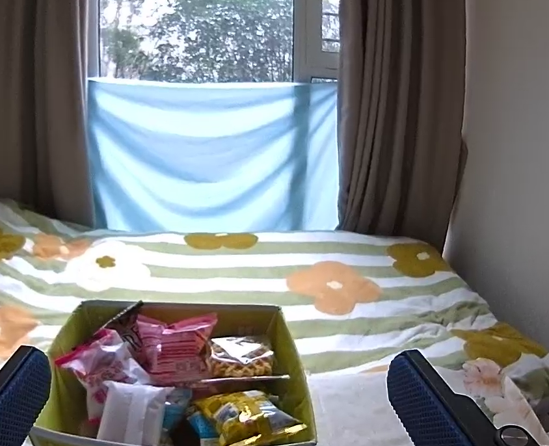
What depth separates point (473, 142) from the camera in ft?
4.750

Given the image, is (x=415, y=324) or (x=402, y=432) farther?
(x=415, y=324)

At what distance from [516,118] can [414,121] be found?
467mm

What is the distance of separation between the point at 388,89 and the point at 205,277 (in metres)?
1.001

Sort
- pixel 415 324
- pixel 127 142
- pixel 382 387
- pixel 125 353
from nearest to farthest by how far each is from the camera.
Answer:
pixel 125 353
pixel 382 387
pixel 415 324
pixel 127 142

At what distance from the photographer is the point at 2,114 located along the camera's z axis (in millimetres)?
1305

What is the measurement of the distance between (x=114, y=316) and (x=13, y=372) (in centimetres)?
49.3

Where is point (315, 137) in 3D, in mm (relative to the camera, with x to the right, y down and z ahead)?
(180, -370, 1710)

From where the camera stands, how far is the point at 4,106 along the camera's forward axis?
129.6cm

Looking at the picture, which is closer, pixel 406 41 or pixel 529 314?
pixel 529 314

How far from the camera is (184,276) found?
120.5 cm

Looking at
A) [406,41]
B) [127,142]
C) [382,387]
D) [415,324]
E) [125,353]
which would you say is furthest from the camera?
[127,142]

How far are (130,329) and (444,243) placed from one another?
1.502m

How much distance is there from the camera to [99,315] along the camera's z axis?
53.6cm

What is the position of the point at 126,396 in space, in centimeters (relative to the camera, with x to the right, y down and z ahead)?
(-15.8, 19.0, 38.7)

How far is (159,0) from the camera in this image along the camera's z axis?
1.450 m

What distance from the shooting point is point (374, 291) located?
1207 millimetres

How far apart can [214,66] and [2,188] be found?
1.045 meters

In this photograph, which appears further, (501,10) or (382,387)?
(501,10)

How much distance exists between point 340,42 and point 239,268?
93.5 centimetres

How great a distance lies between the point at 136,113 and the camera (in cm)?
156.9

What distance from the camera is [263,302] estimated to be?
1.124m

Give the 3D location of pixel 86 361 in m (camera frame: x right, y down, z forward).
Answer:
(-0.223, 0.167, 0.422)
